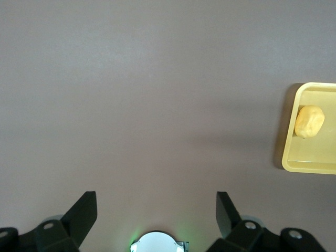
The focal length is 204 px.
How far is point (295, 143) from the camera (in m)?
0.59
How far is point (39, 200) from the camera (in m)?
0.68
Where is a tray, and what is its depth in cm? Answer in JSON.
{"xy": [315, 164], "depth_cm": 60.4}
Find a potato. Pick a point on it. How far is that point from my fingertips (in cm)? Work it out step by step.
Where the fingertips would meet: at (156, 205), depth ~ 16.4 cm
Potato: at (308, 121), depth ~ 53.3 cm
Ahead = object depth - fingertip depth = 53.3 - 16.4 = 36.9 cm
Right of the fingertips ~ 37.9 cm
Down from the fingertips ~ -8.1 cm
Straight-line distance = sqrt(ahead**2 + right**2 + down**2) = sqrt(36.9**2 + 37.9**2 + (-8.1)**2) = 53.5 cm
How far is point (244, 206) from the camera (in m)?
0.65
